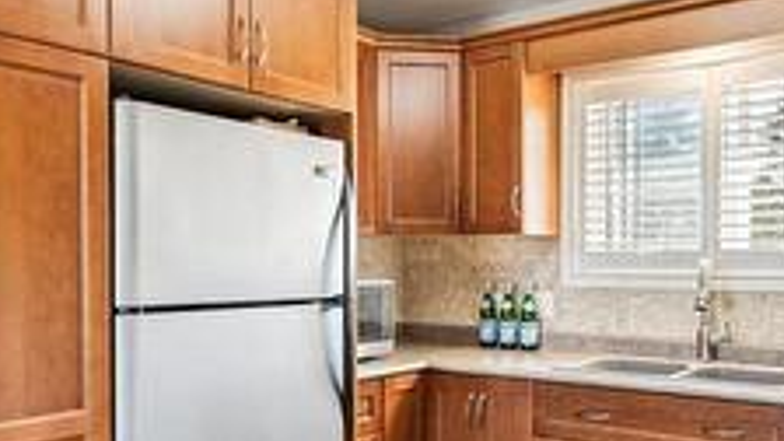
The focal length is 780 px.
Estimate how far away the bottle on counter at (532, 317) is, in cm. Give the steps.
Opposite edges: (530, 290), (530, 351)
True span: about 25.9 cm
Apparent span = 351 - 290 = 61 px
Distance from the camera = focal length * true span / apparent span = 780 * 25.9 / 61 = 331.2 cm
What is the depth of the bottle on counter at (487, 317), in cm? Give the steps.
Opposite edges: (488, 287), (488, 348)
True span: about 26.3 cm
Apparent span = 348 - 287 = 61 px
Distance from the camera = focal length * true span / apparent span = 780 * 26.3 / 61 = 336.3 cm
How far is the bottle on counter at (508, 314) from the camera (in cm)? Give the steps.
Opposite edges: (509, 287), (508, 349)
True span: about 26.5 cm
Apparent span = sqrt((509 - 508)^2 + (349 - 287)^2) = 62 px
Distance from the camera = focal length * true span / apparent span = 780 * 26.5 / 62 = 333.4 cm
